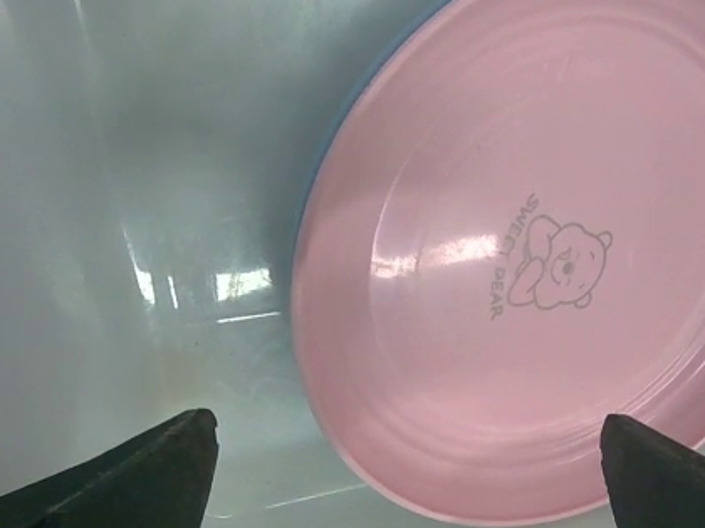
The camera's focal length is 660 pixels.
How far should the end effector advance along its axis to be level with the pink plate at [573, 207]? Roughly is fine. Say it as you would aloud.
ninety-nine millimetres

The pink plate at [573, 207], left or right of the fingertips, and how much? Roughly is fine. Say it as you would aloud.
fifty-five millimetres right

